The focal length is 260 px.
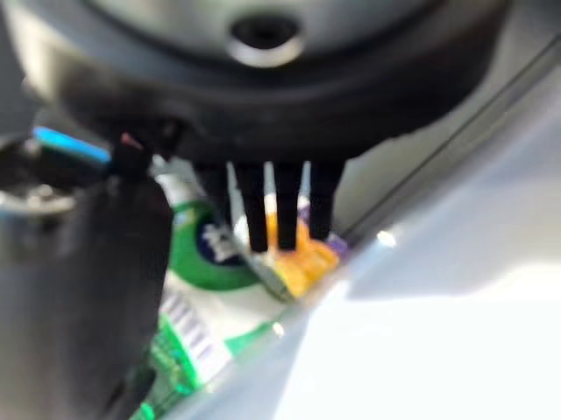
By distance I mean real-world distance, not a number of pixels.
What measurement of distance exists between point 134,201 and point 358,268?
5.3 centimetres

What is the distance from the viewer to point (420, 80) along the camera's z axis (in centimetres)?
4.9

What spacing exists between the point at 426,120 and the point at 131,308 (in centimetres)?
8.0

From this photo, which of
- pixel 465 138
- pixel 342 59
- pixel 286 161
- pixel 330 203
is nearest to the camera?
pixel 342 59

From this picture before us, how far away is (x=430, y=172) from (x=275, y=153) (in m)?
0.219

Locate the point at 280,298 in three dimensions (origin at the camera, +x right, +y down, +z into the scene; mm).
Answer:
(0, 31, 101)

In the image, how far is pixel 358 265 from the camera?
0.220 ft

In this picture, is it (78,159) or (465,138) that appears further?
(465,138)

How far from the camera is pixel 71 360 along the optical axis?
0.054 m

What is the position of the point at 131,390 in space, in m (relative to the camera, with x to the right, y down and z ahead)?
(-0.041, 0.048, 0.074)

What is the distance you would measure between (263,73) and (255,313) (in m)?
0.080

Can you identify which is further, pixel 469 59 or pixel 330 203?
pixel 330 203

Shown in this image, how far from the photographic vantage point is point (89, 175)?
0.177ft

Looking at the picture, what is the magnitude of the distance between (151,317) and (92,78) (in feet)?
0.183

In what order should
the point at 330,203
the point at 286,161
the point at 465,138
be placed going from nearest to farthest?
the point at 286,161 → the point at 330,203 → the point at 465,138

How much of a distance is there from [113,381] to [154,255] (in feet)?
0.115

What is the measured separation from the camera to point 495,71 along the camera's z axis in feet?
0.713

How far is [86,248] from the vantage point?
0.048 metres

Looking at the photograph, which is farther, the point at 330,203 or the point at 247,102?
the point at 330,203

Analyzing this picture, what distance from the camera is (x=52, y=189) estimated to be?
0.177ft

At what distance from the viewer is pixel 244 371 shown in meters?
0.079

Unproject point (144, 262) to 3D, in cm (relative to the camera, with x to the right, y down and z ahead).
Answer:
(-3.1, 1.0, 6.0)

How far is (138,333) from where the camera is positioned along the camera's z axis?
2.67 inches
